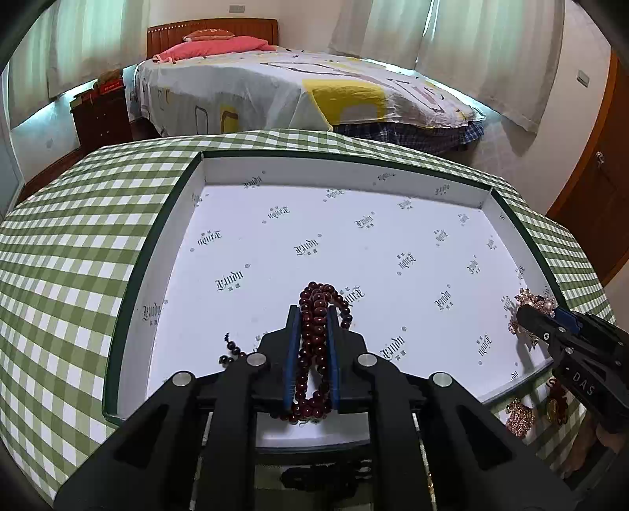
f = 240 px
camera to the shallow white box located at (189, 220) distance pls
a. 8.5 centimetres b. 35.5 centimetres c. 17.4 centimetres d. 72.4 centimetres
c
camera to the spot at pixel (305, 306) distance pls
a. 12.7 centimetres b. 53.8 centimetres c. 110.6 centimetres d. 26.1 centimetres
a
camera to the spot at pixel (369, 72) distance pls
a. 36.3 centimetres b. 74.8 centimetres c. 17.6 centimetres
b
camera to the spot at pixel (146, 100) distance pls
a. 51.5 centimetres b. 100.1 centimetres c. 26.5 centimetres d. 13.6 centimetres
b
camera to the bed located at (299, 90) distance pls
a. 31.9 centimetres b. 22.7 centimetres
a
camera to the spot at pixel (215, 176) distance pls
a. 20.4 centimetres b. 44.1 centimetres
a
